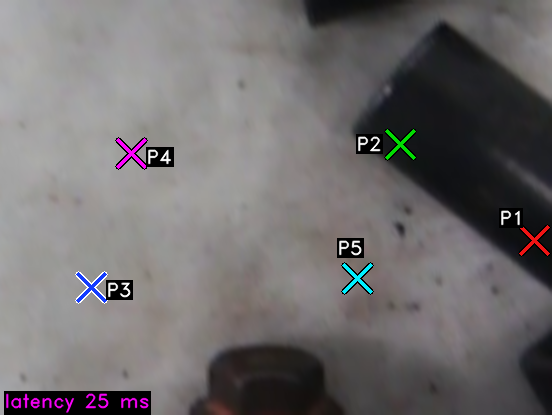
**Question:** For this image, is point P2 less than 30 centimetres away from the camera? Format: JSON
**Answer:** {"estimate": true}

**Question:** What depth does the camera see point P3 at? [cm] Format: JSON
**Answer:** {"estimate_cm": 12.9}

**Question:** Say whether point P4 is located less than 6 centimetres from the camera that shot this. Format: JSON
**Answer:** {"estimate": false}

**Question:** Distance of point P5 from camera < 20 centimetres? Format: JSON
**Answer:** {"estimate": true}

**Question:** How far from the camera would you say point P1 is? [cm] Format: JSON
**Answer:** {"estimate_cm": 11.0}

